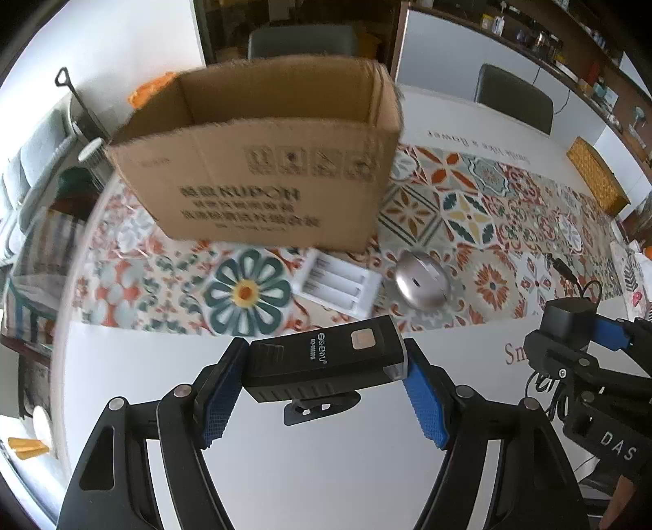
> Next, the distance between the spot at pixel (x=468, y=167) and the spot at pixel (x=249, y=128). (in cm) Reply in plain English.
The straight-line distance between the spot at pixel (x=468, y=167) and the spot at pixel (x=249, y=128) is 36.1 centimetres.
> The spot at pixel (x=235, y=356) or the spot at pixel (x=325, y=154), farther from camera? Reply in plain English.
From the camera's viewpoint, the farther of the spot at pixel (x=235, y=356) and the spot at pixel (x=325, y=154) is the spot at pixel (x=325, y=154).
> Under 5 centimetres from the camera, the spot at pixel (x=380, y=363)? Yes or no?
No.
> How far is the spot at pixel (x=338, y=280) located from the spot at pixel (x=235, y=356) in cm? Reply in plain English.
From the spot at pixel (x=338, y=280) to the spot at pixel (x=235, y=356) it is 15.4 centimetres.
> What is the distance between the camera and the spot at pixel (x=468, y=167) in cm? Reply in plain English.
From where the picture was taken, the spot at pixel (x=468, y=167) is about 33.2 centimetres away.
